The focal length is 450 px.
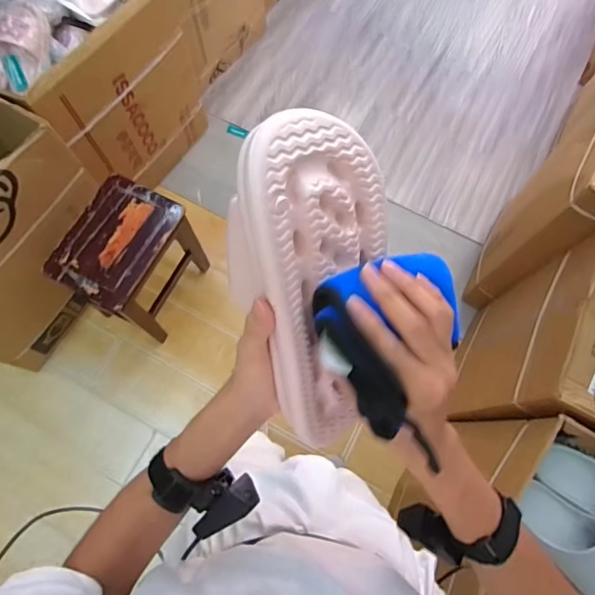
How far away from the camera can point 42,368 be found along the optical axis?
166.1 centimetres

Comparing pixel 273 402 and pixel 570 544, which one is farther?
pixel 570 544

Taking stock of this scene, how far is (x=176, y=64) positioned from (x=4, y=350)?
1.137 metres

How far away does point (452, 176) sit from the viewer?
76.61 inches

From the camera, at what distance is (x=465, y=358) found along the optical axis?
1.562 m

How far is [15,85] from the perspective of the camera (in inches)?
49.78

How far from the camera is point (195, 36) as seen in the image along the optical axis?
65.40 inches

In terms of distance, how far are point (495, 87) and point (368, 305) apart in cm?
224.0

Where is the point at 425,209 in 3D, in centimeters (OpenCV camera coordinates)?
(54.7, -37.8, 190.7)

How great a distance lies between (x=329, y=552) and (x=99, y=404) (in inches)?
55.75

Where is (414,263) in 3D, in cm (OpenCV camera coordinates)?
(9.2, -2.7, 35.3)

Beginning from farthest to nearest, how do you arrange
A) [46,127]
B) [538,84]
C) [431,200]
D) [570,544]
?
1. [538,84]
2. [431,200]
3. [46,127]
4. [570,544]

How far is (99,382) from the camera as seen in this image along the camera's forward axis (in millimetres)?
1671

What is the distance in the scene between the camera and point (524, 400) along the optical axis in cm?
98.2

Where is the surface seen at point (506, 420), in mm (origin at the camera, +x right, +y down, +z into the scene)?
(469, 273, 1025)

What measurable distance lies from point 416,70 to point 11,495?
2389 millimetres

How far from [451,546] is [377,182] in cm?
32.9

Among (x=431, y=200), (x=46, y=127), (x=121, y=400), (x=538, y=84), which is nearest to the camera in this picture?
(x=46, y=127)

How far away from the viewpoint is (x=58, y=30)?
4.234 ft

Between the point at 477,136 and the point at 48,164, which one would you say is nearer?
the point at 48,164

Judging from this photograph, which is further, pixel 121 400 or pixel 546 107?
pixel 546 107

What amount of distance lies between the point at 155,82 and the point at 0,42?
458 millimetres

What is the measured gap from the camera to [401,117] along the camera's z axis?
2.040 m
